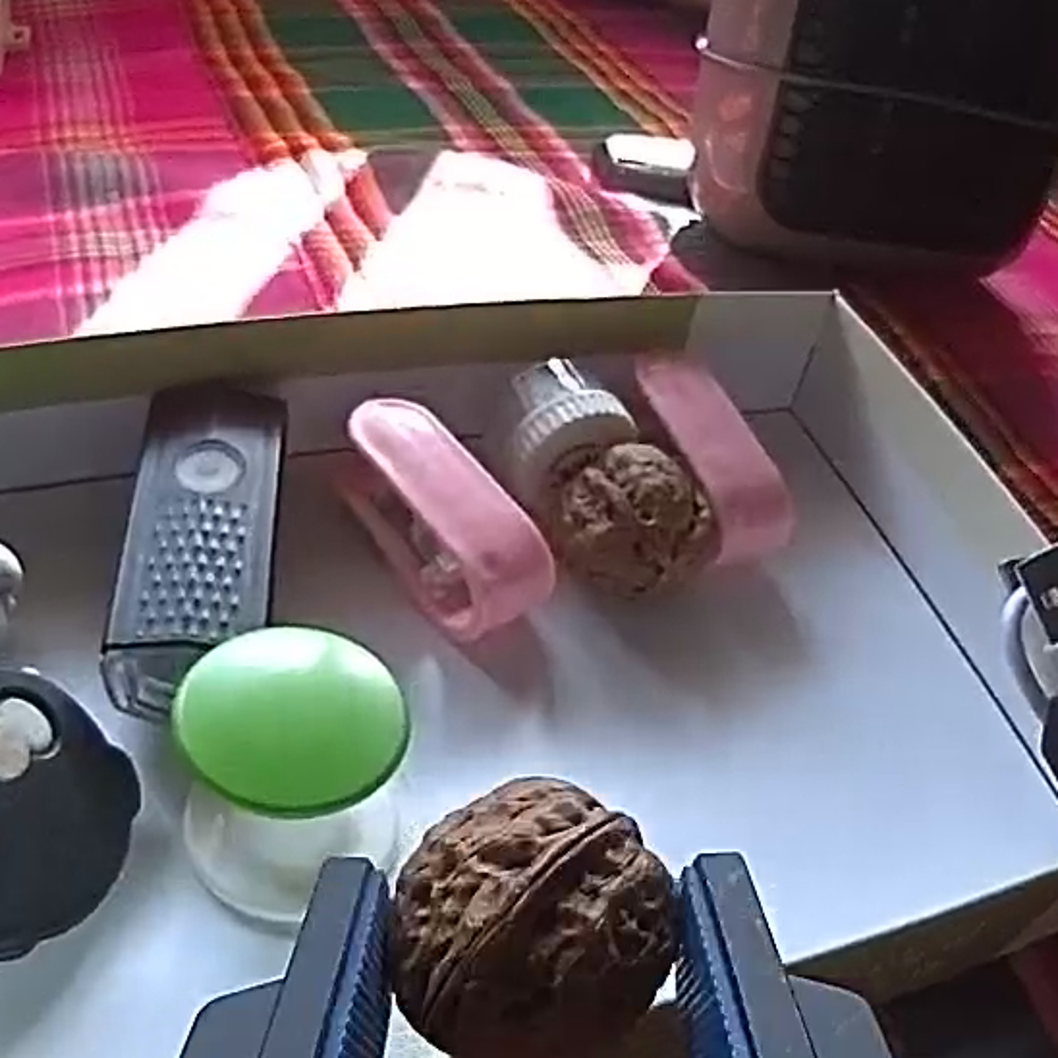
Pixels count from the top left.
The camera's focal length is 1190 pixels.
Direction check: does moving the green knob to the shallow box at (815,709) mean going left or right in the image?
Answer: right
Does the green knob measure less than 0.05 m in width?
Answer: Yes.
